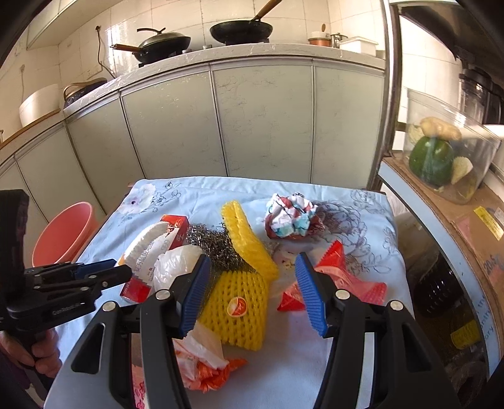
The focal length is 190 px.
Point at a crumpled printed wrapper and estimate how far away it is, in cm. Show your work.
Location: (293, 217)
Edges: (265, 217), (316, 216)
Size in pixels = √((316 - 265)² + (217 - 216)²) = 51 px
True size ≈ 6.1 cm
Depth = focal length · true size / size in pixels = 190 · 6.1 / 51 = 22.7 cm
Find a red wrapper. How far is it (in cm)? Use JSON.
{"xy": [346, 277], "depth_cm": 15.1}
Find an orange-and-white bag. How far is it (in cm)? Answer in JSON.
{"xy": [205, 362], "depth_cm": 9.6}
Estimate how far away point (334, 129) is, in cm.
75.3
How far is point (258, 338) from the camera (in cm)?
13.7
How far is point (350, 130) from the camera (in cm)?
75.6
